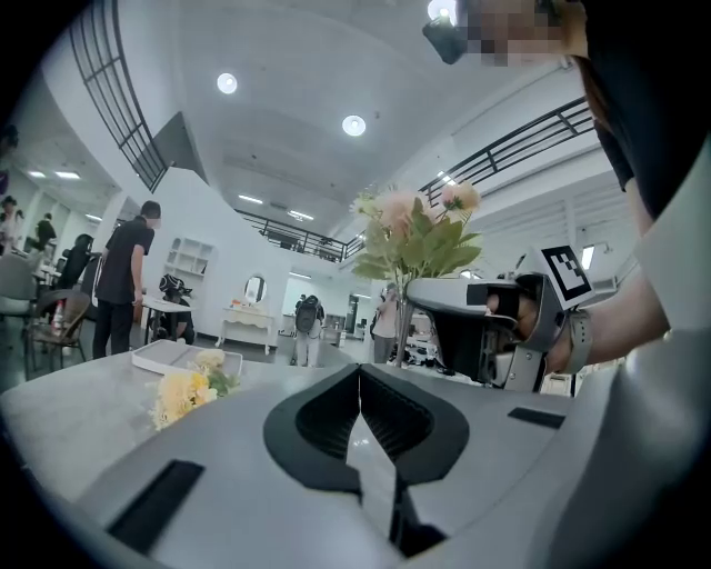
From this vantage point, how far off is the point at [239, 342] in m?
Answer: about 2.71 m
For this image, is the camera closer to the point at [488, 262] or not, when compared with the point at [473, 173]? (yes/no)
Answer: no
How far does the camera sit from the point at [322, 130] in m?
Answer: about 3.05 m
